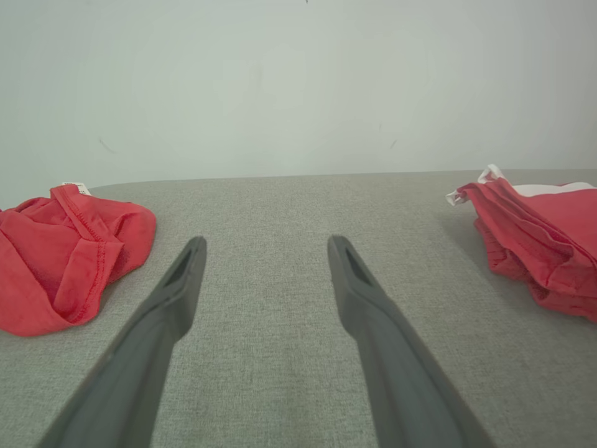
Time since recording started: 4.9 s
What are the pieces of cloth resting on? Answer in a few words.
A flat grey surface.
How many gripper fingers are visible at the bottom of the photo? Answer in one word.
Two
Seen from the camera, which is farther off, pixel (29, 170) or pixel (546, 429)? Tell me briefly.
I'd go with pixel (29, 170).
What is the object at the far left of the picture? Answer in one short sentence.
It is a crumpled piece of red fabric.
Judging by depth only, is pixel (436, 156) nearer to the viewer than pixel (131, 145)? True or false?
false
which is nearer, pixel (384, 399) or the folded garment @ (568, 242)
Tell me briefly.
Pixel (384, 399) is closer.
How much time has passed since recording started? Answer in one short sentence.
4.9 seconds have passed since recording started.
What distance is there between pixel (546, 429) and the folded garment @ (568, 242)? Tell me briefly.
My estimate is 125 mm.
